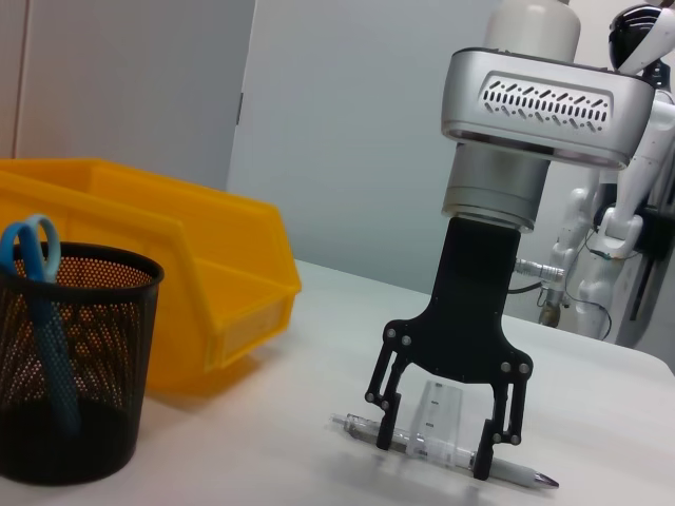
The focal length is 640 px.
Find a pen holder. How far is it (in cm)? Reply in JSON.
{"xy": [76, 336], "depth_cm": 30.8}
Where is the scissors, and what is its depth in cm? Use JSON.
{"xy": [40, 269], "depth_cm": 33.2}
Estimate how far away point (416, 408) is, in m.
0.490
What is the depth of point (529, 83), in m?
0.300
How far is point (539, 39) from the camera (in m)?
0.321
